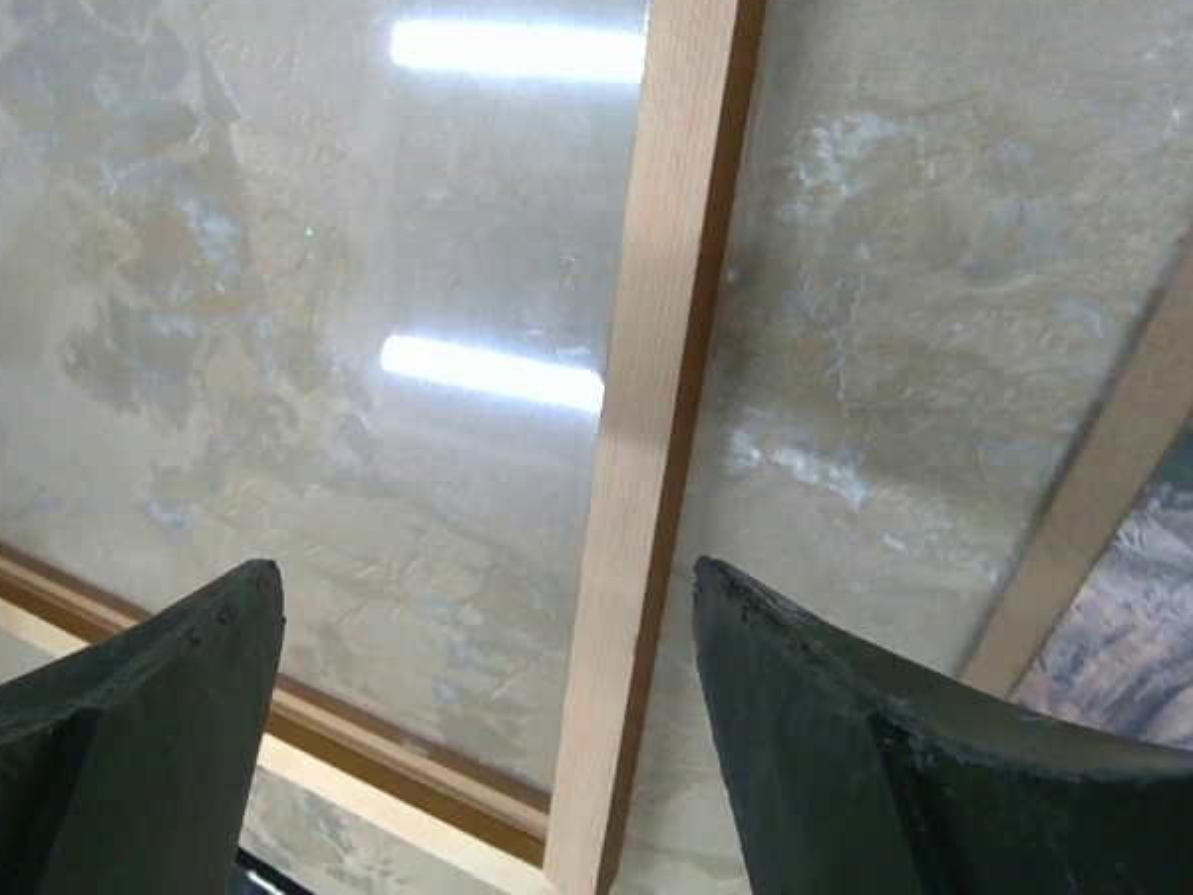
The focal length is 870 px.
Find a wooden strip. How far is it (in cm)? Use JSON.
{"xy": [663, 343], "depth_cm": 16.7}
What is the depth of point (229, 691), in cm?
11.1
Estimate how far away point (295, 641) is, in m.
0.276
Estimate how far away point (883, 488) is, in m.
0.173
